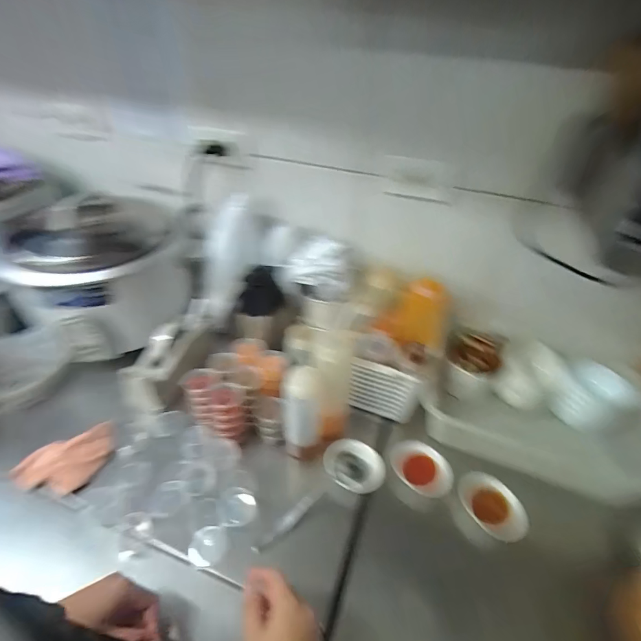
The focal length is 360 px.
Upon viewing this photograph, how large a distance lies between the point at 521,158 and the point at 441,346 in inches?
15.12

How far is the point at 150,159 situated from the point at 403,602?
3.809 ft

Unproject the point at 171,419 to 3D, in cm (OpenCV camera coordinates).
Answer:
(-27.7, 18.4, 67.8)

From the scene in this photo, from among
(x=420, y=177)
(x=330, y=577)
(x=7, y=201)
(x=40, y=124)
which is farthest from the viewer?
(x=40, y=124)

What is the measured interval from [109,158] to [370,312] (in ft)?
2.555

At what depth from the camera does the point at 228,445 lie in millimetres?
652

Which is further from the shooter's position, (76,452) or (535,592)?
(535,592)

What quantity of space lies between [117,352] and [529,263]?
2.783 ft

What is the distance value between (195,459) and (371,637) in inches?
20.25

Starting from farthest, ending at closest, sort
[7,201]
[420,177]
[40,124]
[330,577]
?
[40,124] → [7,201] → [420,177] → [330,577]

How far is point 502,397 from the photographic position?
73.8cm

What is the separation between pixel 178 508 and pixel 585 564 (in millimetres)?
757

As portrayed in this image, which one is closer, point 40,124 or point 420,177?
point 420,177

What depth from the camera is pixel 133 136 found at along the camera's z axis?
90.2cm

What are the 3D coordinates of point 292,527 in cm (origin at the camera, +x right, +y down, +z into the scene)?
(-4.2, 31.9, 56.1)

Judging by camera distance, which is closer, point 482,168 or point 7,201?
point 482,168

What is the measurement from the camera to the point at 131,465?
617 mm

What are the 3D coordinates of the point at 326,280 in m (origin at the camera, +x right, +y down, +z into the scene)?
(0.011, -0.080, 0.734)

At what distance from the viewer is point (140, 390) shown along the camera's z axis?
2.386 feet

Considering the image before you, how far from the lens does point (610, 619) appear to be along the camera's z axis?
641mm

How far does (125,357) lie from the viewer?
0.812 meters

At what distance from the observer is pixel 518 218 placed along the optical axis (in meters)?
0.622

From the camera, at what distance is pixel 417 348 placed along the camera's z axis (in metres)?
0.620
